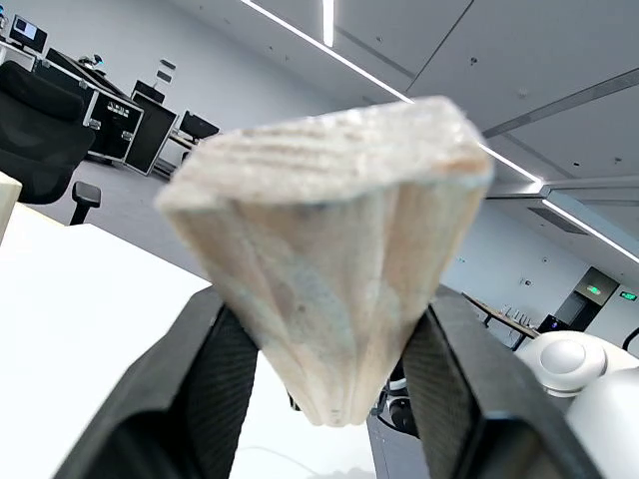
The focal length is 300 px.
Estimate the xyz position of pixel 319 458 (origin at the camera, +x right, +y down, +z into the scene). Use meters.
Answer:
(-0.009, 0.270, 0.412)

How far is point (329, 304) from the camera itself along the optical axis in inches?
2.37

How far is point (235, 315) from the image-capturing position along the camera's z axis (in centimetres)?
7.0

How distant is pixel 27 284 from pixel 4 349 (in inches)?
5.64

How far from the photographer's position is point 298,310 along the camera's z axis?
62mm

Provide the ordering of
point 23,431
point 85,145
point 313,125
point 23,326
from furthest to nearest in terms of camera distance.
point 85,145
point 23,326
point 23,431
point 313,125

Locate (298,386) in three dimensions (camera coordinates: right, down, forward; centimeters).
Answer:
(-0.8, 3.9, 9.3)

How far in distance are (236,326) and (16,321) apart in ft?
1.53

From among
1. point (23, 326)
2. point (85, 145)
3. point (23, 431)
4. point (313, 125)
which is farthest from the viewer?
point (85, 145)

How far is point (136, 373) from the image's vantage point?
0.182 feet

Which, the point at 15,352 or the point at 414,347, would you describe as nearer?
the point at 414,347

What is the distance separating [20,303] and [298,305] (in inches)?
20.46

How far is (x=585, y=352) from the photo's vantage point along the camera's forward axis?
1.008ft

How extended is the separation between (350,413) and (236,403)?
0.169ft

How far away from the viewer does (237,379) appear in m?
0.07

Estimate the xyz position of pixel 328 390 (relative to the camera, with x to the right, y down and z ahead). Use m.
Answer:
(0.001, 0.038, 0.089)

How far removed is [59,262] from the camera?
0.51 metres

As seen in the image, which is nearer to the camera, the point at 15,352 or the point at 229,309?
the point at 229,309

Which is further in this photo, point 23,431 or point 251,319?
point 23,431

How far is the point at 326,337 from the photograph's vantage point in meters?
0.07

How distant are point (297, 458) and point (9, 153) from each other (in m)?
1.60

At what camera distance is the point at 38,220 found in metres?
0.60

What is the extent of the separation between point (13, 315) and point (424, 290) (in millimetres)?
515
